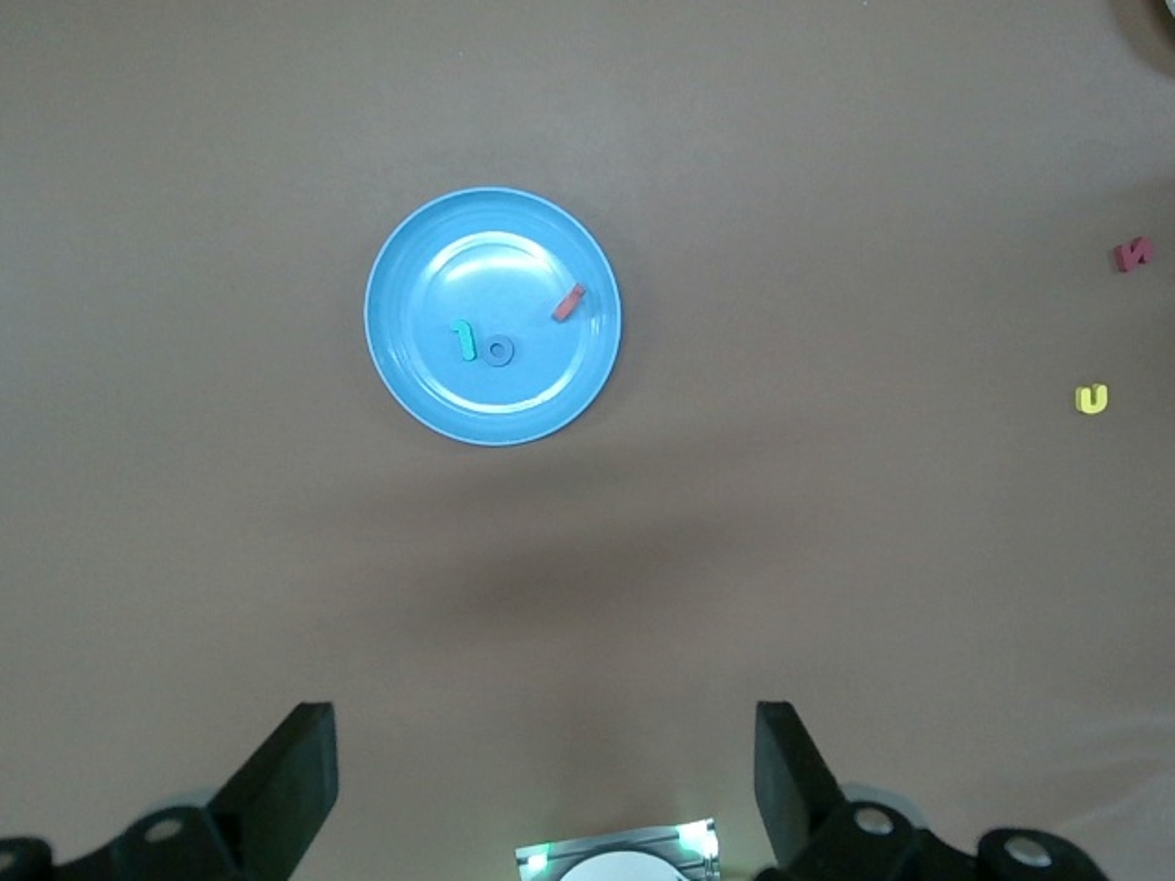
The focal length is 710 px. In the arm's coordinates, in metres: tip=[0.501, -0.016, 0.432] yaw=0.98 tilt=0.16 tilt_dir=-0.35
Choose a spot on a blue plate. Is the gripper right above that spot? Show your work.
Blue plate: at (474, 347)
Where the gripper would land: (559, 398)
Error right in the image ≈ -0.067 m
Error up in the image ≈ 0.042 m
Image right, in the arm's axes = (cos(yaw), sin(yaw)) = (cos(0.98), sin(0.98)) = (0.557, 0.830)
Image up, in the arm's axes = (-sin(yaw), cos(yaw)) = (-0.830, 0.557)
Move = error right × image right + error up × image up = -0.067 × (0.557, 0.830) + 0.042 × (-0.830, 0.557) = (-0.072, -0.032) m
Goal = tip + move = (0.501, -0.016) + (-0.072, -0.032) = (0.429, -0.048) m
Length of the move = √((-0.072)² + (-0.032)²) = 0.079 m
Lined up (within 0.02 m)? 0.079 ≥ 0.02, so no
